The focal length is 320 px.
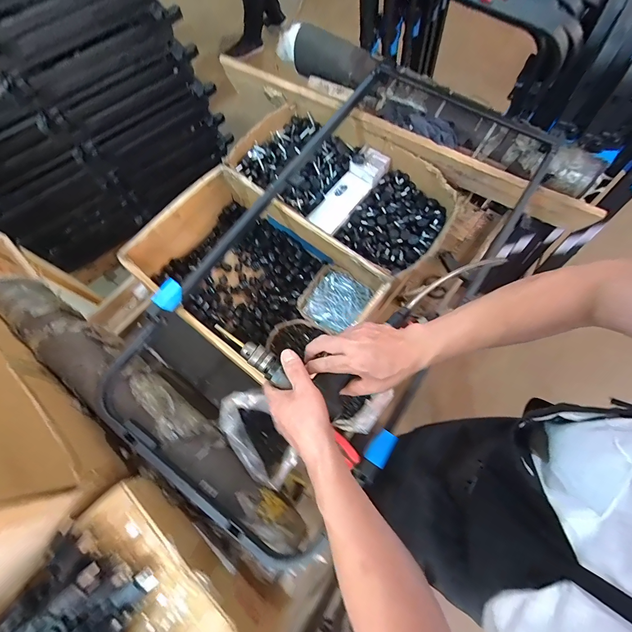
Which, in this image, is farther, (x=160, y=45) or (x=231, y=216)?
(x=160, y=45)

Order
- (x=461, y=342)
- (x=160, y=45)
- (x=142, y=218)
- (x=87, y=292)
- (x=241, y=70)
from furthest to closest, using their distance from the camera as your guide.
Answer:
(x=142, y=218), (x=87, y=292), (x=160, y=45), (x=241, y=70), (x=461, y=342)

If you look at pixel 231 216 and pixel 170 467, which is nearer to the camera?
pixel 170 467

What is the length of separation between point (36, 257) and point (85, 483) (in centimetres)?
89.0

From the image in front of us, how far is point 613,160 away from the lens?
74.3 cm

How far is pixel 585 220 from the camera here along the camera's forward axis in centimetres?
78.4

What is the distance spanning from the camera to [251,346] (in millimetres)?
474

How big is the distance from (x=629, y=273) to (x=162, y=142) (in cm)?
158.0

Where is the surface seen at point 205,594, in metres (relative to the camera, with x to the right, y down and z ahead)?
(-0.157, 0.396, 0.454)

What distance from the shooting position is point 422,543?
0.536m

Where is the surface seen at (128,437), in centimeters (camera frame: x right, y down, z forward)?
(-32.2, 21.0, 55.2)

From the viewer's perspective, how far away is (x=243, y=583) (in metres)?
0.535

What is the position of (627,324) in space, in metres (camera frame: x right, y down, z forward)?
(0.350, 0.009, 0.359)

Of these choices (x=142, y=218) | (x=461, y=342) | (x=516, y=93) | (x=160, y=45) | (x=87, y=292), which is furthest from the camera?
(x=142, y=218)

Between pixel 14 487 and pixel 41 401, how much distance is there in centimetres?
18.1

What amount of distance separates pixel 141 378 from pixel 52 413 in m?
0.139

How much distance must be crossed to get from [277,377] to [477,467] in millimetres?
326

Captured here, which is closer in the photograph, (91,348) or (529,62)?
(91,348)

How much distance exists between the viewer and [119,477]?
564 mm

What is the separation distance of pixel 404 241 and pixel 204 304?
55.4cm

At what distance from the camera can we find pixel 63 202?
143.4cm

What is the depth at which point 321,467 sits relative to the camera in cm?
38.4

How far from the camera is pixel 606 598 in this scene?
0.700ft
